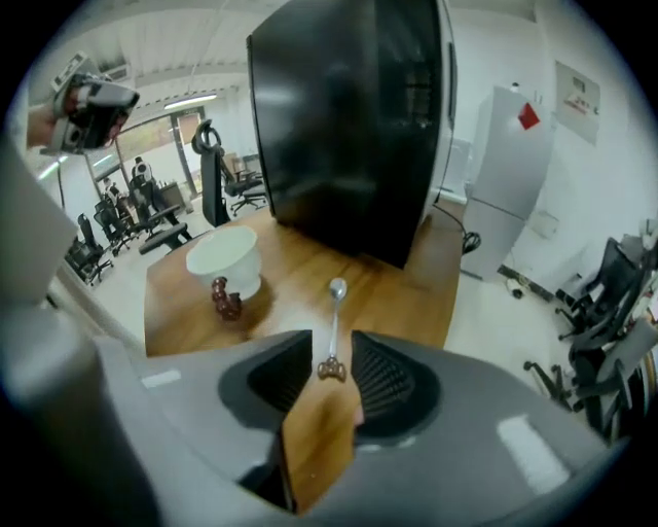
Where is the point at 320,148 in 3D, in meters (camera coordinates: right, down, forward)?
(-0.016, -0.167, 0.208)

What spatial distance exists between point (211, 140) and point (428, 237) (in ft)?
18.545

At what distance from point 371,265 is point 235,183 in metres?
2.705

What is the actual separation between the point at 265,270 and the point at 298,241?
10.2cm

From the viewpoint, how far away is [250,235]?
0.208 meters

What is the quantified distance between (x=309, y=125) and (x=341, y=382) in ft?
1.121

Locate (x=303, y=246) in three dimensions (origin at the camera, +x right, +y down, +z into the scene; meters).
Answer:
(-0.057, -0.024, 0.324)

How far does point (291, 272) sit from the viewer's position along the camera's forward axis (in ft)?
0.872

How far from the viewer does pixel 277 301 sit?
0.221 meters

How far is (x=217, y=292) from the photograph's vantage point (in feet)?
0.468

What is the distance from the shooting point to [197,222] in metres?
2.270

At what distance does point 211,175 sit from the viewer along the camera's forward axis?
0.594 metres

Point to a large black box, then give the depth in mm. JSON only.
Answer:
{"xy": [350, 125], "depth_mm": 161}

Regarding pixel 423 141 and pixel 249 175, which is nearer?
pixel 423 141

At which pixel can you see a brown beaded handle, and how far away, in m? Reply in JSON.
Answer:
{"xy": [224, 300], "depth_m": 0.145}

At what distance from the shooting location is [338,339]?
0.176 metres

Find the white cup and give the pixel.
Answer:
(227, 258)

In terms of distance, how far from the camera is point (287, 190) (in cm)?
31.5

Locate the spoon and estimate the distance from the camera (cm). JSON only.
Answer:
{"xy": [336, 310], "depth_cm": 20.4}

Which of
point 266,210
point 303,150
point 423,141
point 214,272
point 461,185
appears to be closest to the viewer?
point 423,141

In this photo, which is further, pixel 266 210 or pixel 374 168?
pixel 266 210
